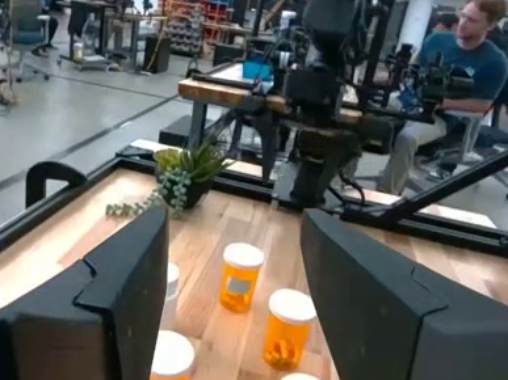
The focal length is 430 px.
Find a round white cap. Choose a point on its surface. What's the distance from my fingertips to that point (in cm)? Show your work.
Where the fingertips would meet: at (241, 230), depth ≈ 11.0 cm
Round white cap: at (242, 256), depth ≈ 49.5 cm
Forward = object depth - fingertip depth = 49.5 - 11.0 = 38.5 cm
Right of the fingertips ≈ 3.6 cm
Down from the fingertips ≈ 9.7 cm
Distance = sqrt(forward^2 + right^2 + down^2) = sqrt(38.5^2 + 3.6^2 + 9.7^2) = 39.9 cm
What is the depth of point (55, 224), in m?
0.63
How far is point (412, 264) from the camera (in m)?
0.07
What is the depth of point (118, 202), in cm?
71.8
